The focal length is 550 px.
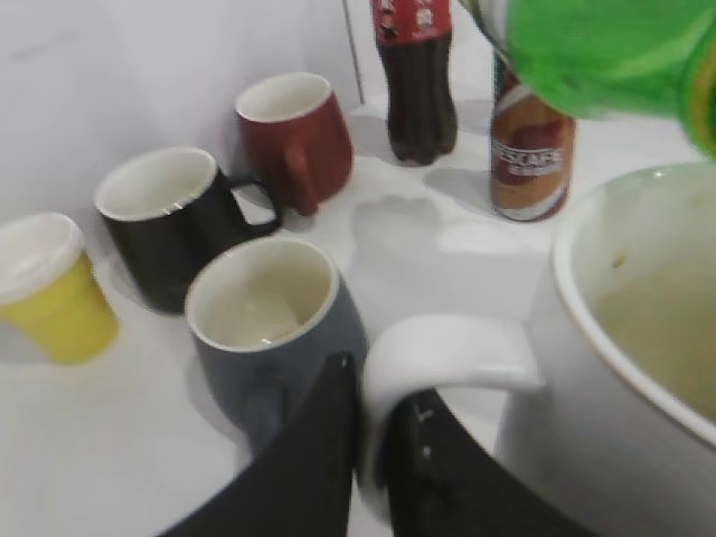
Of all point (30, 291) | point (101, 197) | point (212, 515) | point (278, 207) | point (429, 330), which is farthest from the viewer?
point (278, 207)

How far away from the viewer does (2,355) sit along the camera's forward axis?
39.4 cm

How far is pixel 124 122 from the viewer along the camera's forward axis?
42.9 centimetres

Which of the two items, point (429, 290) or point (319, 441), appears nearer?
point (319, 441)

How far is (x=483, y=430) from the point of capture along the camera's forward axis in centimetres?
29.2

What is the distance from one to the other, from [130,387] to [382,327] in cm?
16.4

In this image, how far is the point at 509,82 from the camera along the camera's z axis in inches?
13.82

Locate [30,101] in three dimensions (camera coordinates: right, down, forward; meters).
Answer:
(-0.222, -0.101, 0.378)

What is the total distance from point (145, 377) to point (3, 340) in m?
0.132

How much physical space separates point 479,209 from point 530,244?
0.054 m

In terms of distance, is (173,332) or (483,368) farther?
(173,332)

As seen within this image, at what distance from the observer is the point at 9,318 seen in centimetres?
33.1

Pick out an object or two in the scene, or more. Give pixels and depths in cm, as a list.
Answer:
- black mug (169, 218): 34.4 cm
- red mug (297, 134): 41.0 cm
- dark cola bottle (416, 77): 42.7 cm
- grey mug (269, 326): 33.4 cm

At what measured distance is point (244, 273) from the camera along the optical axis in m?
0.311

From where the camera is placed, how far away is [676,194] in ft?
0.351

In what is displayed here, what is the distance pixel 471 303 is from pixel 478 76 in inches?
12.34

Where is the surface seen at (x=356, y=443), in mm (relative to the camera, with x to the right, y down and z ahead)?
(0, 36, 101)

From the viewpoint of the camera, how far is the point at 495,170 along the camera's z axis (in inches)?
15.53
